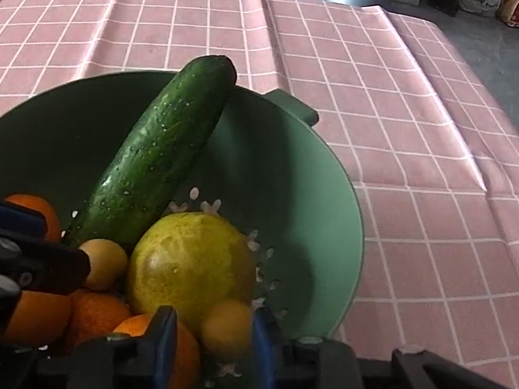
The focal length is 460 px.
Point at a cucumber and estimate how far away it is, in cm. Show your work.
Location: (153, 162)
Edge pixels: (127, 137), (187, 177)
Apparent size = √((187 − 127)² + (177 − 137)²) = 72 px
Real size ≈ 3.7 cm
Distance = focal length × real size / apparent size = 460 × 3.7 / 72 = 23.6 cm
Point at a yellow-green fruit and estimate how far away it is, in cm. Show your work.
Location: (191, 262)
Edge pixels: (135, 247), (252, 294)
Apparent size = √((252 − 135)² + (294 − 247)²) = 126 px
Real size ≈ 5.8 cm
Distance = focal length × real size / apparent size = 460 × 5.8 / 126 = 21.2 cm
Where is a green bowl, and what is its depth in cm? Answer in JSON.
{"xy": [269, 176], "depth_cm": 26.2}
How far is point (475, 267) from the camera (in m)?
0.29
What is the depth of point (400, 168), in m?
0.34
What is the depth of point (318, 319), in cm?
19.1
